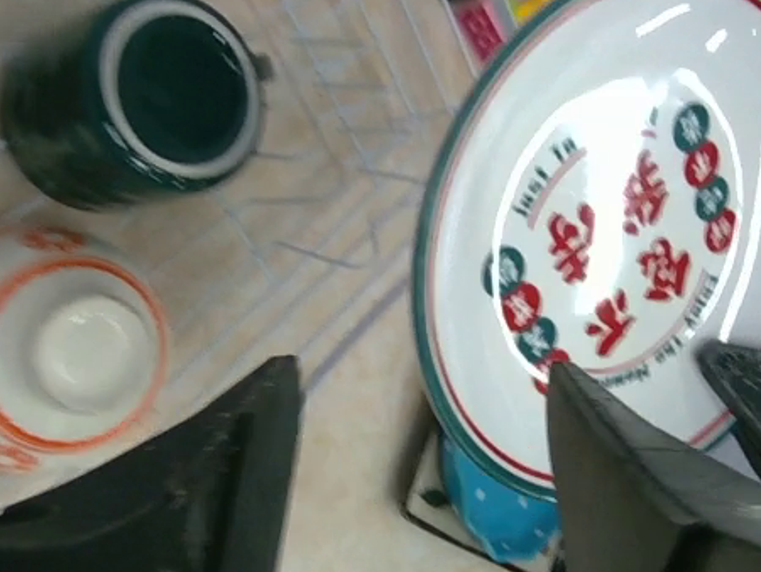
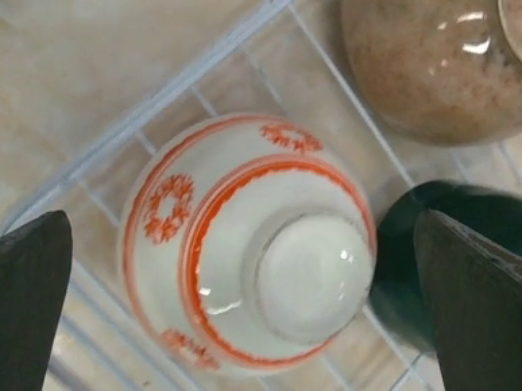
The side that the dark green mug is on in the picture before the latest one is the left.
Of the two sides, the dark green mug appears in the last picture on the right.
